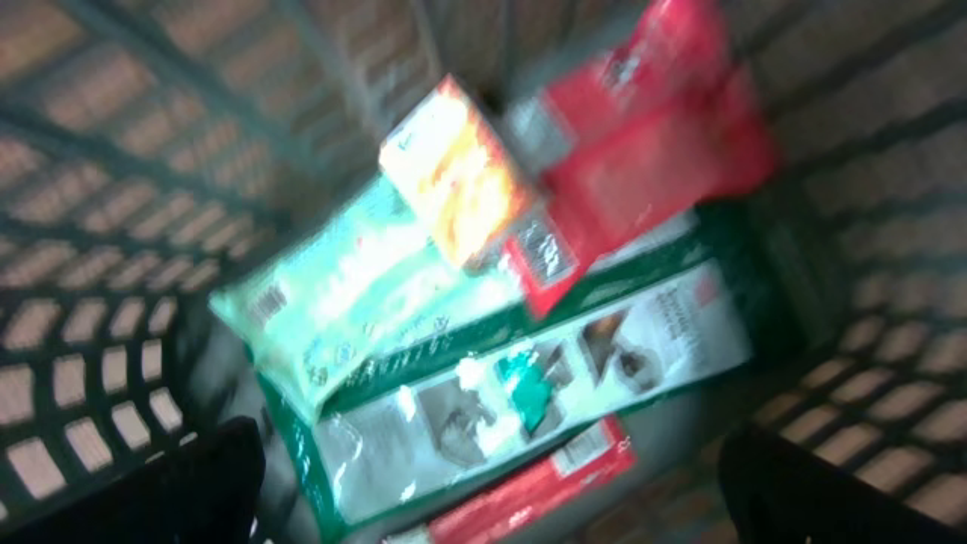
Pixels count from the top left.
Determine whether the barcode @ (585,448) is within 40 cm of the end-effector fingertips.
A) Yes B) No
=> A
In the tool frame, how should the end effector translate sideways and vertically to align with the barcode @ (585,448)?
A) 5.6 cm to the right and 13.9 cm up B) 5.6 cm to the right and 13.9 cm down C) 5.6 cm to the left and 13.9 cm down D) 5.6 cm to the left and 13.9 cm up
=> B
